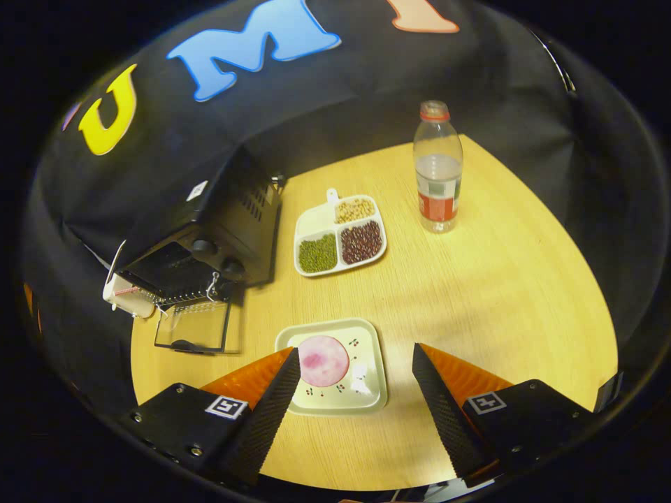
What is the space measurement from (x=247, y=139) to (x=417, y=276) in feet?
1.682

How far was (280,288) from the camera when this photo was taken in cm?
38.8

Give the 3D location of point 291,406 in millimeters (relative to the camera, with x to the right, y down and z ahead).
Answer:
(-70, 255, 249)

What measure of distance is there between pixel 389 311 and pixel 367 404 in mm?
150

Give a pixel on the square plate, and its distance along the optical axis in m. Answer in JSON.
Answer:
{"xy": [370, 391], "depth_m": 0.232}

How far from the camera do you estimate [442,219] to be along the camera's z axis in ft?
0.996

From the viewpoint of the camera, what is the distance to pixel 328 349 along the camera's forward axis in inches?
11.32

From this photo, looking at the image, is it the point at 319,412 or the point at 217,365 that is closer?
the point at 319,412

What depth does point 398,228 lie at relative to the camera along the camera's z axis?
1.219 feet

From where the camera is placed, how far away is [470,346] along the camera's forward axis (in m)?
0.220

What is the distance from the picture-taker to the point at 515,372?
16.9 cm

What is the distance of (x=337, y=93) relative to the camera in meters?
0.391

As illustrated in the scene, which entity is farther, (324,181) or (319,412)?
(324,181)

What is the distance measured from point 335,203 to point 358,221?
0.275 ft

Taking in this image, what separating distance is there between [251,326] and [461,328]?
338 mm

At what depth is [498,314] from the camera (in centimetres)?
22.7

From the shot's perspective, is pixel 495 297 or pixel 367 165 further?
pixel 367 165

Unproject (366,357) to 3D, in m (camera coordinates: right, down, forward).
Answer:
(0.039, 0.158, 0.264)
